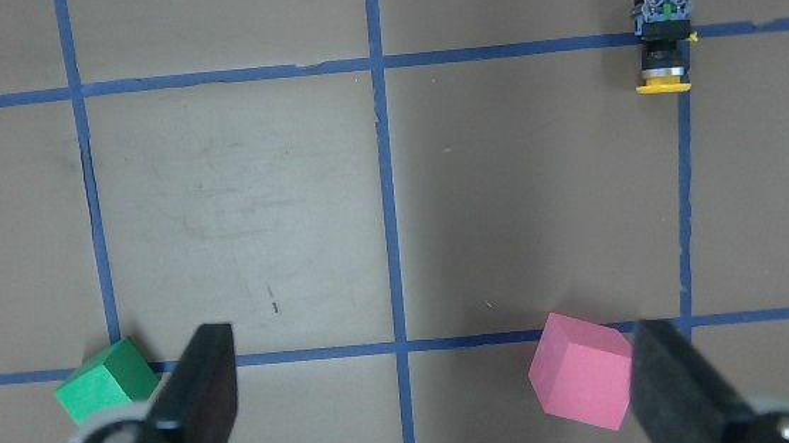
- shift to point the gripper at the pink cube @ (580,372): Right 12.6 centimetres, down 17.6 centimetres.
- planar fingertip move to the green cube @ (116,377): Left 22.8 centimetres, down 19.1 centimetres.
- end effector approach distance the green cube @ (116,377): 32.0 centimetres.
